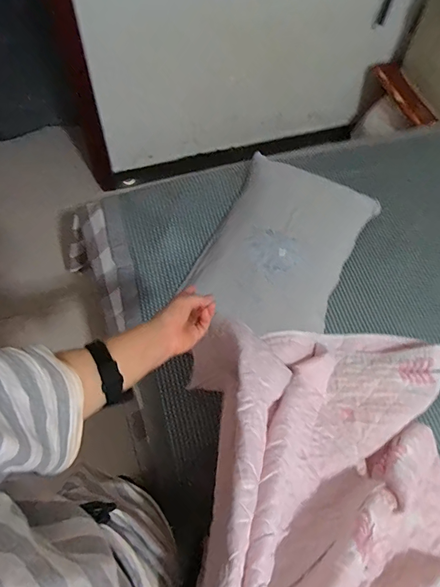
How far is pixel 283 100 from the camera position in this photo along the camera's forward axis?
1.75m

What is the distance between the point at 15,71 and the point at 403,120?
4.879 feet

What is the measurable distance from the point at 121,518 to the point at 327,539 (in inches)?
13.08

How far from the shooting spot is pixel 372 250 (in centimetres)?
112.1

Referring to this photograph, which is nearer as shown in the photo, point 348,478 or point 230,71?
point 348,478

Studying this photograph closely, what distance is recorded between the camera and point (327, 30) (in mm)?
1507

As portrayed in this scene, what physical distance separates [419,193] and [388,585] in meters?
1.07

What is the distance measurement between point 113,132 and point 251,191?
32.49 inches

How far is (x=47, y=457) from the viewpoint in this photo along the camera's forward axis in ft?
0.99

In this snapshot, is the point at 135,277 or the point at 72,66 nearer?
the point at 135,277

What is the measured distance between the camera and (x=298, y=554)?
0.55 metres

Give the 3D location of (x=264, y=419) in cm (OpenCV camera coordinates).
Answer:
(6.1, 17.5, 52.0)

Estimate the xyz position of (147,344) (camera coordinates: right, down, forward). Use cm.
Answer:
(-9.4, 6.7, 48.6)

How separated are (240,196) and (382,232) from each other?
1.479 feet

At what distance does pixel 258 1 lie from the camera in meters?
1.39

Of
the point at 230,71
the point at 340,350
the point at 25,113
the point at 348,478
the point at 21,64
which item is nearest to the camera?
the point at 348,478

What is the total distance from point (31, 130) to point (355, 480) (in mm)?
1663

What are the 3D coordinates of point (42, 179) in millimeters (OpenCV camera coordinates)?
(-787, -506, 1658)

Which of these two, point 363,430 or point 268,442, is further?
point 363,430

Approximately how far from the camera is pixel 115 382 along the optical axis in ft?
1.45

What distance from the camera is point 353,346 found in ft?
3.19

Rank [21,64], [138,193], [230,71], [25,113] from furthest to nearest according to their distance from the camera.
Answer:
[230,71] → [25,113] → [21,64] → [138,193]

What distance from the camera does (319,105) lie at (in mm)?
1763
